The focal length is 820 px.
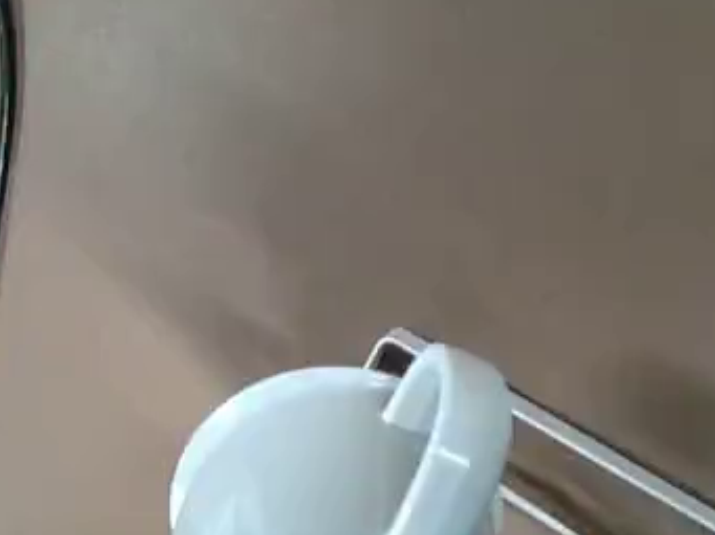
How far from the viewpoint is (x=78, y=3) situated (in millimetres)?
305

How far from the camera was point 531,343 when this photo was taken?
271 millimetres

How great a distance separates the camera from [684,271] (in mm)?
253

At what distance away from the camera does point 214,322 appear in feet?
1.006

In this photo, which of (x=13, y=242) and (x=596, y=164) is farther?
(x=13, y=242)

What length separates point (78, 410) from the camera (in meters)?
0.332

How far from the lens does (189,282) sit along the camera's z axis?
0.307 meters

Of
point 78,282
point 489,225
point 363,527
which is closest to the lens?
point 363,527

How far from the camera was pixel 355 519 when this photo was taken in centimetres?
12.9

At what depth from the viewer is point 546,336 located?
270mm

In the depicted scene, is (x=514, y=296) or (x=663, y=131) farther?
(x=514, y=296)

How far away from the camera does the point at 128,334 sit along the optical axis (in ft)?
1.047

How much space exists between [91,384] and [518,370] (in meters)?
0.172

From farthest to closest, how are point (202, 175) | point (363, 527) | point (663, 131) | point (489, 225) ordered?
point (202, 175)
point (489, 225)
point (663, 131)
point (363, 527)

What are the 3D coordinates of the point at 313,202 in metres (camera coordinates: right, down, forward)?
(-0.015, -0.022, 0.288)

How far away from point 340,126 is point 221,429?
0.146 metres

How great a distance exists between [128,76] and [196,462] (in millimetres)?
185

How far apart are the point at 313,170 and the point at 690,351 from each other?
139mm

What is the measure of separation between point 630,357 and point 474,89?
0.101 m

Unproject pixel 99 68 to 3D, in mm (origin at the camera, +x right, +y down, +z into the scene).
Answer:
(-94, -73, 306)

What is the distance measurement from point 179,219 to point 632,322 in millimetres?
165

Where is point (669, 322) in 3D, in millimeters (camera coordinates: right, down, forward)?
(100, 17, 256)

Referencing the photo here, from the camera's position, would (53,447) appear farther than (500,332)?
Yes
